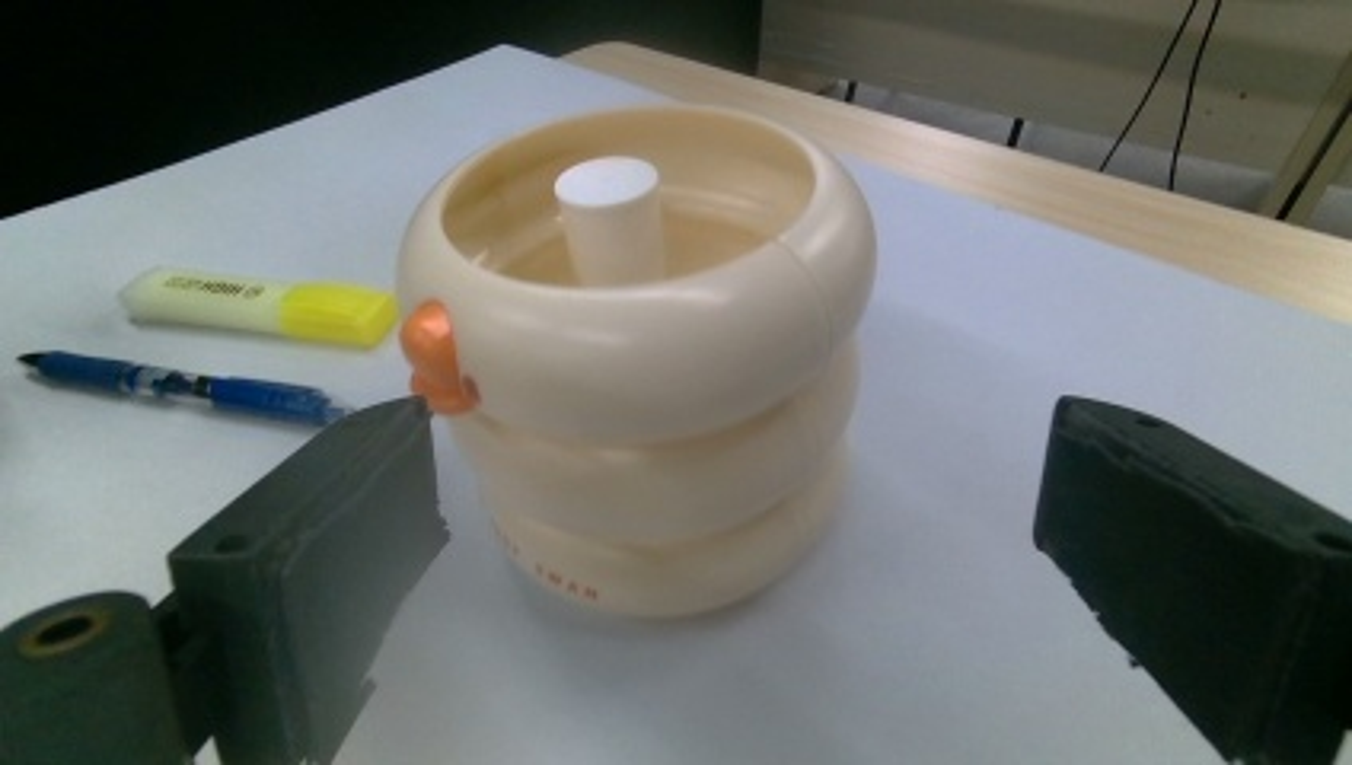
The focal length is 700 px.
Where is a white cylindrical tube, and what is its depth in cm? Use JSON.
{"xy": [604, 186], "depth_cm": 15.9}
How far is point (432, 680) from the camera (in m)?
0.17
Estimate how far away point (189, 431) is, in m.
0.24
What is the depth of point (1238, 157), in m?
1.14
